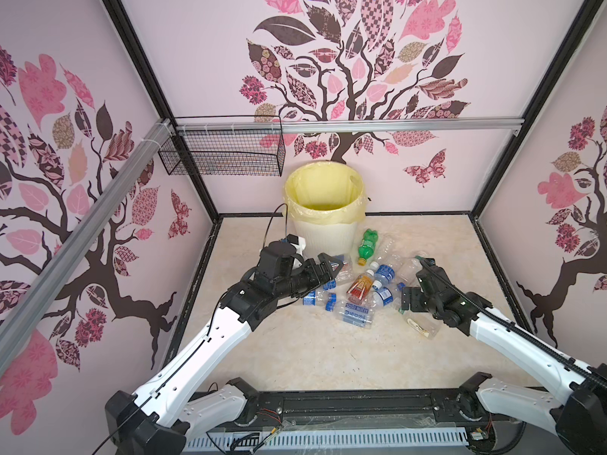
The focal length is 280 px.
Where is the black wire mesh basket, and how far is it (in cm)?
(173, 167), 90.0 cm
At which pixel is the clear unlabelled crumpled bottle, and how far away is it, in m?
(387, 250), 1.052 m
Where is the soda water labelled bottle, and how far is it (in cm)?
(356, 315), 87.4 cm
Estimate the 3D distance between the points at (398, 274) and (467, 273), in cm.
28.2
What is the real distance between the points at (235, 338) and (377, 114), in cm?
82.4
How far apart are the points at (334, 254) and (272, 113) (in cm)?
53.2
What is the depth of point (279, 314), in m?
0.936
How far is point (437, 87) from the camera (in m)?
0.874
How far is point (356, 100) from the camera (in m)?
0.902
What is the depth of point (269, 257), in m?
0.520
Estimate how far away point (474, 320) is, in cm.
54.7
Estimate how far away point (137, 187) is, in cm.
78.7
